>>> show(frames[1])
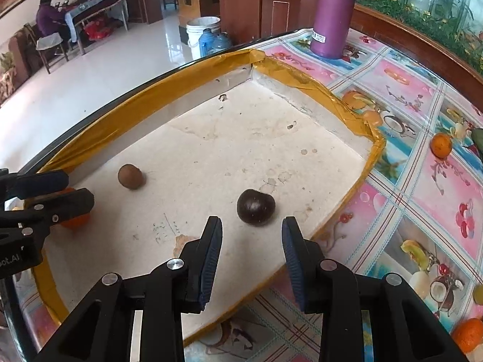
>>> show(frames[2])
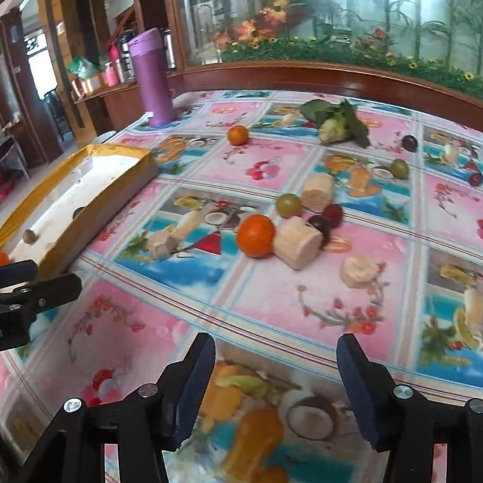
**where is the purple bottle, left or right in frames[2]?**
left

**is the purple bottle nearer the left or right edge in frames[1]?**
right

